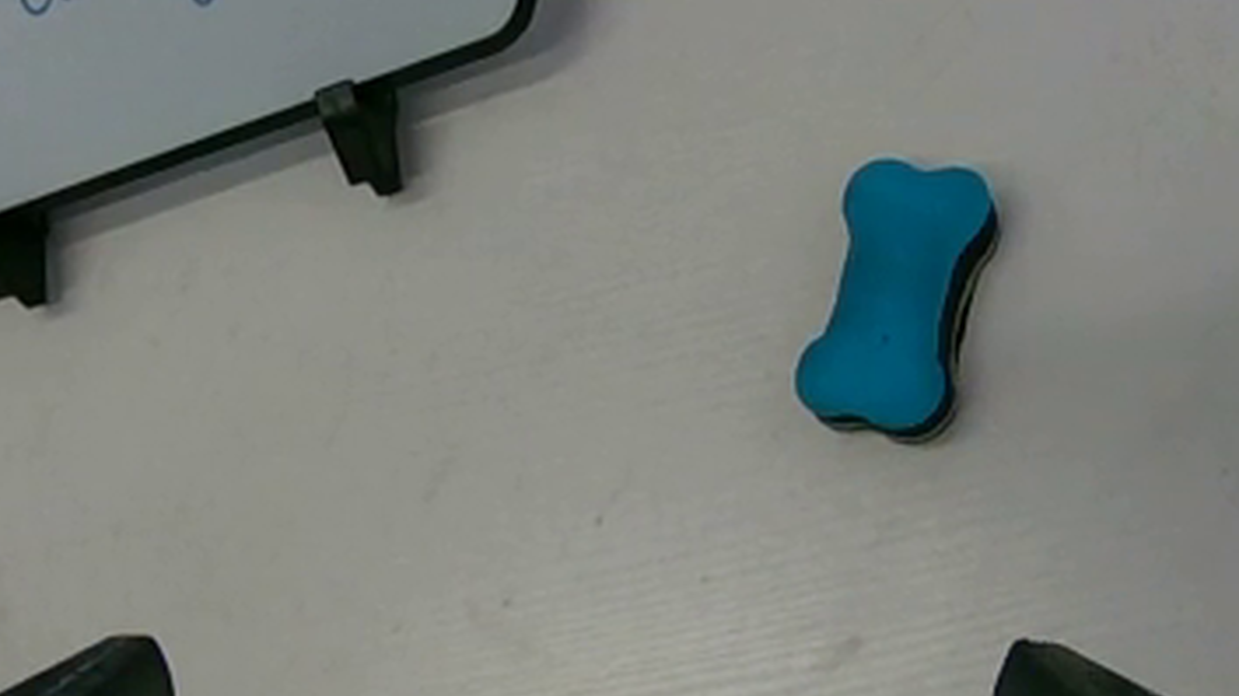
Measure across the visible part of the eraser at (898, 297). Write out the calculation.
Actual span: about 7.1 cm
Endpoints: (864, 428), (932, 168)
Apparent span = sqrt((932 - 864)^2 + (428 - 168)^2) = 269 px
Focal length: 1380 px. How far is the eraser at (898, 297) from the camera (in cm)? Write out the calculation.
Depth = focal length * actual span / apparent span = 1380 * 7.1 / 269 = 36.4 cm
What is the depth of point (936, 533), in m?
0.359
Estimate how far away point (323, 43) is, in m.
0.426
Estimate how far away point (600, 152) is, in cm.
42.0
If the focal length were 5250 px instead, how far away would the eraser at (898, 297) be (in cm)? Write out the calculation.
Depth = focal length * actual span / apparent span = 5250 * 7.1 / 269 = 138.6 cm
